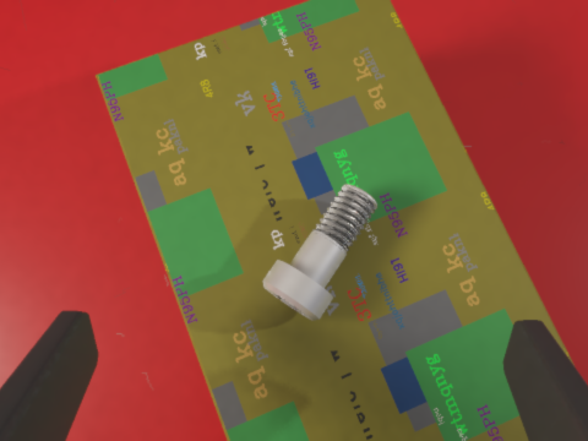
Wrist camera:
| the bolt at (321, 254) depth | 14 centimetres |
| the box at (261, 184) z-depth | 16 centimetres |
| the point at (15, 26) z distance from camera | 25 centimetres |
